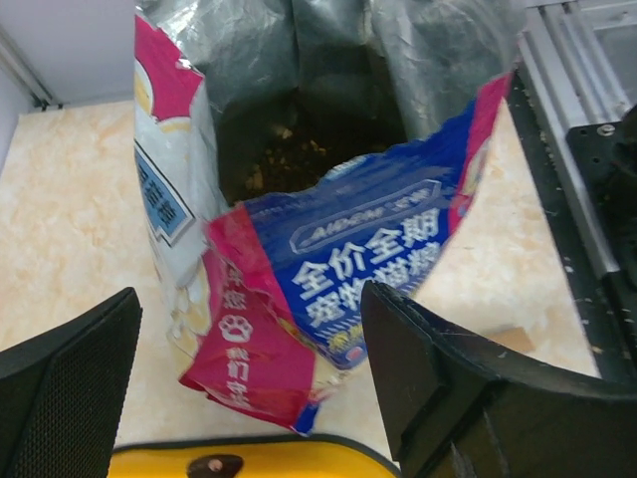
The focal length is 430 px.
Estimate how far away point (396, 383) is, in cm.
11.5
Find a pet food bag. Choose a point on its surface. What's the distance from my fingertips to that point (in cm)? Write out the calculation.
Where the fingertips would meet: at (255, 295), depth: about 14.9 cm
Pet food bag: at (318, 104), depth: about 36.2 cm
Ahead = object depth - fingertip depth = 36.2 - 14.9 = 21.3 cm
Right of the fingertips: about 5.2 cm
Down from the fingertips: about -13.3 cm
Straight-line distance = sqrt(ahead^2 + right^2 + down^2) = sqrt(21.3^2 + 5.2^2 + (-13.3)^2) = 25.6 cm
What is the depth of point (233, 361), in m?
0.325
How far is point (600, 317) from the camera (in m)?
0.420
